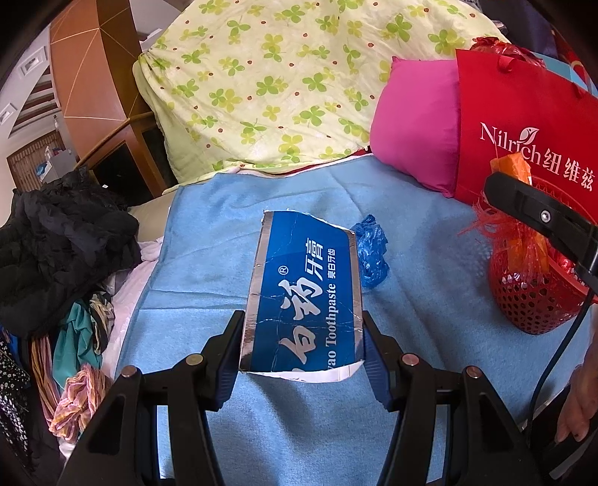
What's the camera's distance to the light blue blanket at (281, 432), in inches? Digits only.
7.7
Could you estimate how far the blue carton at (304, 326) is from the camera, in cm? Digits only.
9.6
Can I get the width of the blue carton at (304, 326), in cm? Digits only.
5.3
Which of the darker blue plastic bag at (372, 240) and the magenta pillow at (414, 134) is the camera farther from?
magenta pillow
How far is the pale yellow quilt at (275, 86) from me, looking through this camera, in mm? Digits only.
748
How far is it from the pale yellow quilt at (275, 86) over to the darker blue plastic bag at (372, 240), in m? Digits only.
0.845
